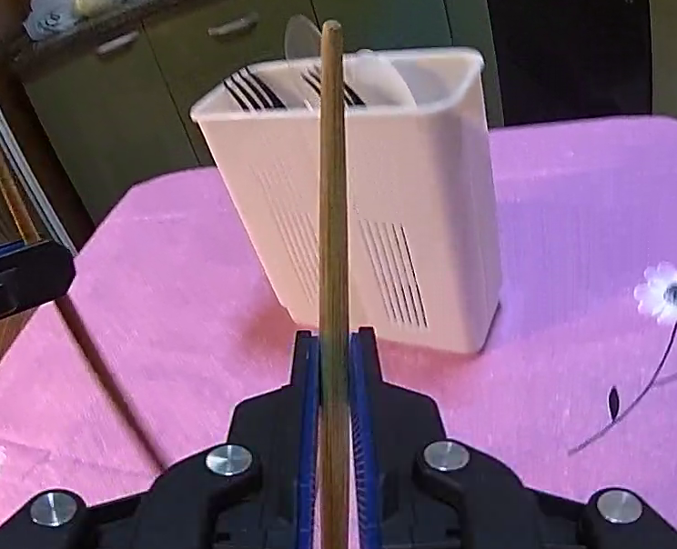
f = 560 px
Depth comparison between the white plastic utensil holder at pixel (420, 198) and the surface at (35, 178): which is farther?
surface at (35, 178)
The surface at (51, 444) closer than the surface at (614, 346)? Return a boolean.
False
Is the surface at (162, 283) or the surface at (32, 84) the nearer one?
surface at (162, 283)
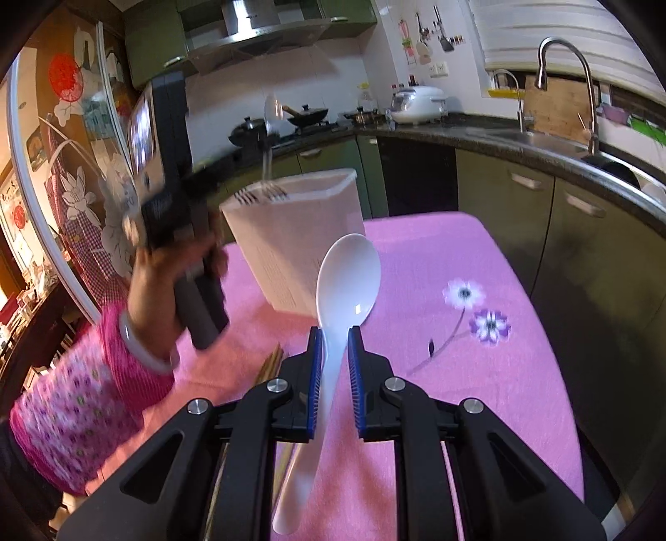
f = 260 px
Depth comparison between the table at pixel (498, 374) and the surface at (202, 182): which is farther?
table at pixel (498, 374)
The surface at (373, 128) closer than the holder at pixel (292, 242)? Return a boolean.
False
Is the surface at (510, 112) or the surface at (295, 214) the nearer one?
surface at (295, 214)
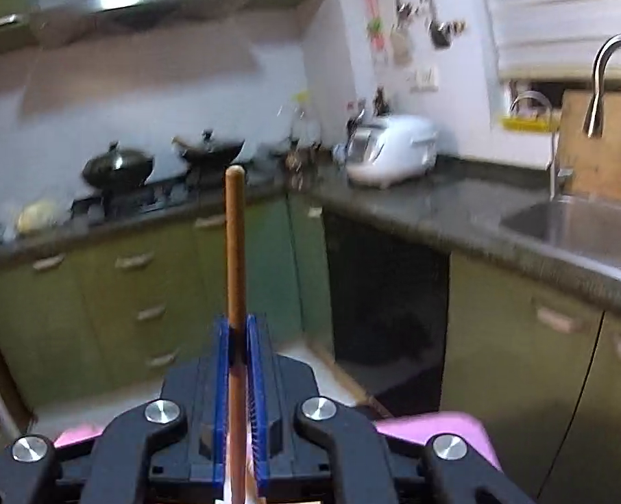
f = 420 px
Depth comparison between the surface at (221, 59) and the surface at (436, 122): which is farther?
surface at (221, 59)
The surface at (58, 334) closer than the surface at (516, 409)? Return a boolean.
False
